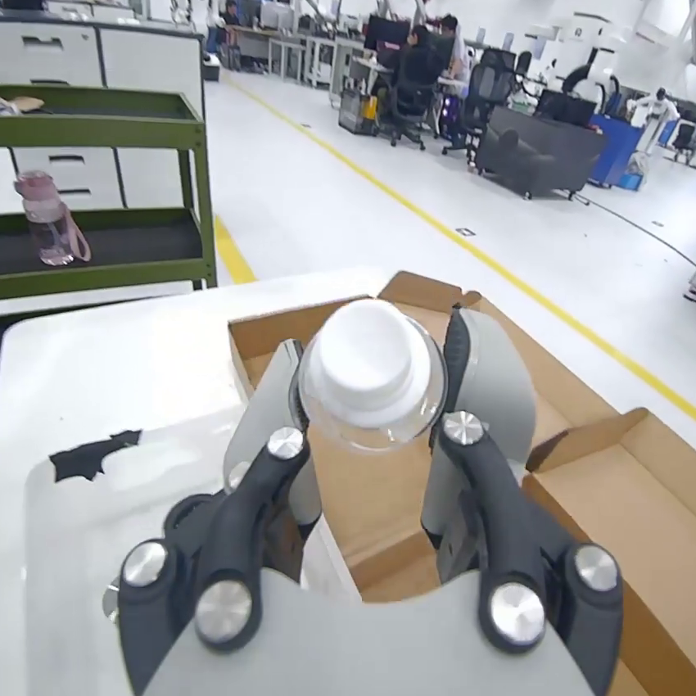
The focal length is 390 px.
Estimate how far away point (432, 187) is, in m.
3.051
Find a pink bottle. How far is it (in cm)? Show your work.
Position in the image: (61, 242)
Endpoints: (30, 225), (70, 211)
Size in the image = √((70 − 30)² + (225 − 211)²) = 42 px
Actual size ≈ 8.8 cm
Depth = focal length × actual size / size in the image = 390 × 8.8 / 42 = 81.7 cm
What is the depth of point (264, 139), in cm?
319.7
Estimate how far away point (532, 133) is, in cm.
313.0
